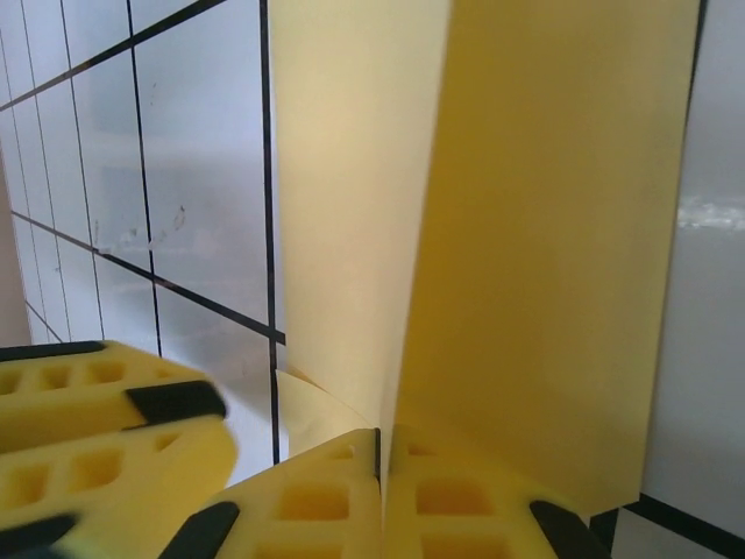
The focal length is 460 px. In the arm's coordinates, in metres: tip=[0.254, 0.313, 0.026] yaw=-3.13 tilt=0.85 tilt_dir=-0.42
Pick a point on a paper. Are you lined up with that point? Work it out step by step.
Paper: at (381, 440)
Where the gripper would land if lowered vertically: (423, 433)
Error right in the picture ≈ 0.006 m (measured parallel to the ground, though from here the point appears left of the landing spot)
Error up in the picture ≈ 0.008 m
Picture right, in the arm's axes = (cos(yaw), sin(yaw)) = (cos(-3.13), sin(-3.13)) = (-1.000, -0.012)
Picture up, in the arm's axes = (-sin(yaw), cos(yaw)) = (0.012, -1.000)
Move = error right * picture right + error up * picture up = 0.006 * (-1.000, -0.012) + 0.008 * (0.012, -1.000) = (-0.006, -0.008) m
Target = tip + move = (0.254, 0.313) + (-0.006, -0.008) = (0.248, 0.305) m
Distance to move = sqrt((-0.006)^2 + (-0.008)^2) = 0.010 m
Lined up (within 0.02 m)? 0.010 < 0.02, so yes
